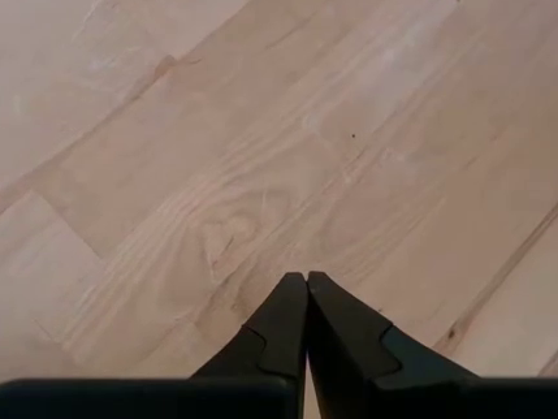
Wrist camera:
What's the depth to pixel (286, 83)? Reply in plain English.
214 mm.
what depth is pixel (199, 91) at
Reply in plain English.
Its depth is about 207 mm.
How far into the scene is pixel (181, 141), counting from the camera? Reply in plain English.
Maybe 202 mm.
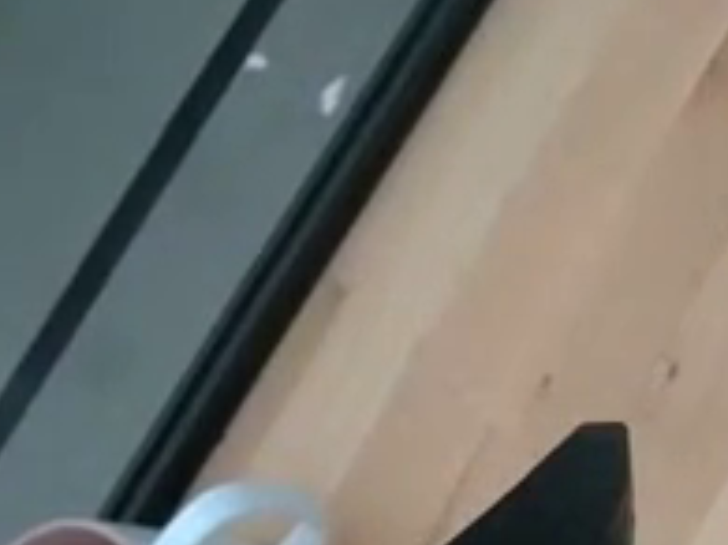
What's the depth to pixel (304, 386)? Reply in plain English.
522 mm.
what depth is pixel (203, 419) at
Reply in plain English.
Its depth is about 534 mm.
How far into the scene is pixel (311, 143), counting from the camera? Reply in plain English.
Maybe 1802 mm.
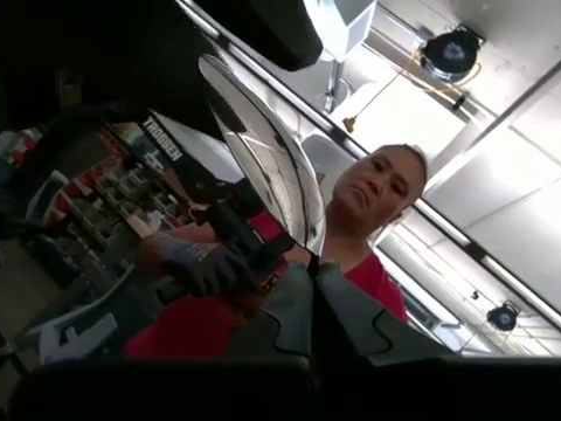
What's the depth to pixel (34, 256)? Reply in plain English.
2878 mm.
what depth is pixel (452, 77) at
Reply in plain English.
Its depth is about 2128 mm.
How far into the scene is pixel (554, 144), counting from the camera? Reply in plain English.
Maybe 2097 mm.
